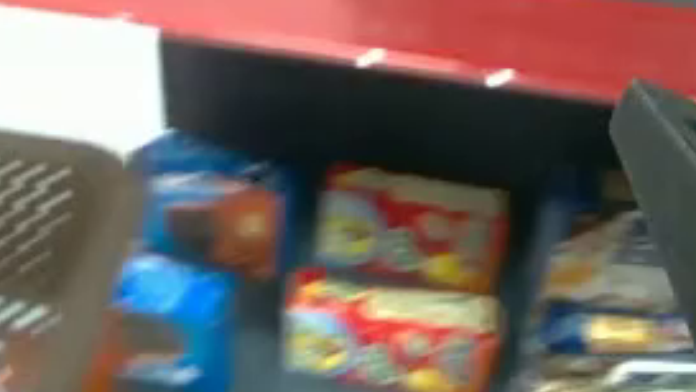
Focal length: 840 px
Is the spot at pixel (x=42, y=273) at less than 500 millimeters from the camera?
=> Yes
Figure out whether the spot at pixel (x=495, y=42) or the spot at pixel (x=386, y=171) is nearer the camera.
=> The spot at pixel (x=495, y=42)
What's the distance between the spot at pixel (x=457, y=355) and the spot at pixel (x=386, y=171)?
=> 169 millimeters
